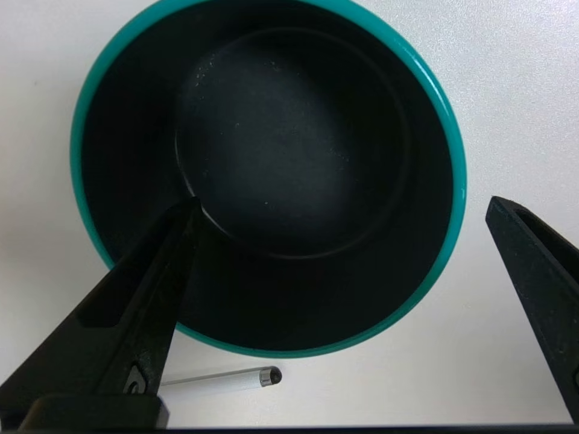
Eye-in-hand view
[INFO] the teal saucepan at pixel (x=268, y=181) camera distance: 0.169 metres
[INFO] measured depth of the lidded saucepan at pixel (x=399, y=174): lidded saucepan not visible
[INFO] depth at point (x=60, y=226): 0.202 metres
